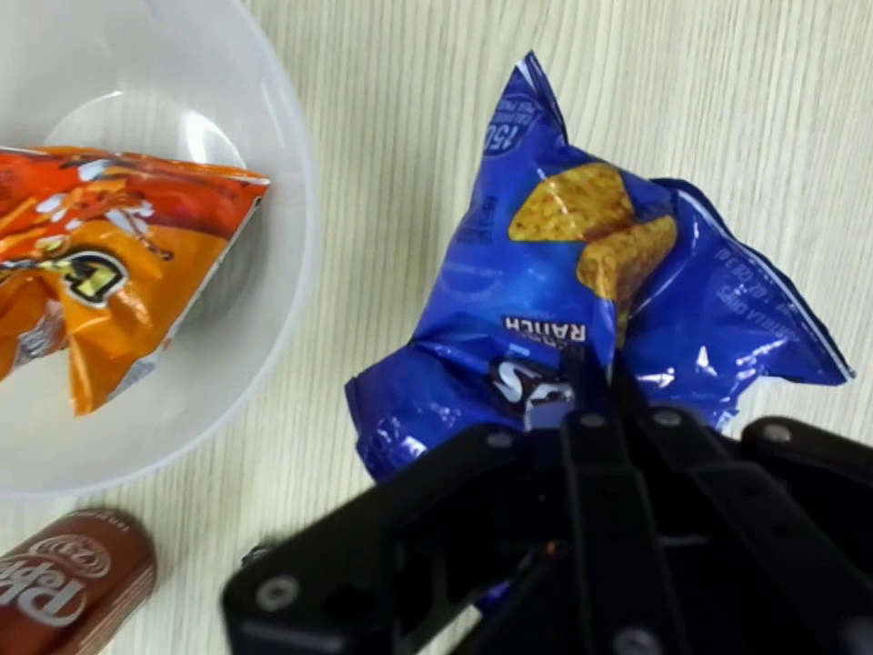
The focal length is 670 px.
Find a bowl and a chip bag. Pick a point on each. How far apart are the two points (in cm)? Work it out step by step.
Bowl: pixel (140, 75), depth: about 28.6 cm
Chip bag: pixel (99, 233), depth: about 24.3 cm
Offset in the image plane: about 7.4 cm
Depth offset = 28.6 - 24.3 = 4.3 cm
Distance = sqrt(offset in the image plane^2 + depth offset^2) = sqrt(7.4^2 + 4.3^2) = 8.6 cm
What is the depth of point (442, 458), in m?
0.116
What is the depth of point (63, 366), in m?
0.281
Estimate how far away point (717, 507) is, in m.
0.095
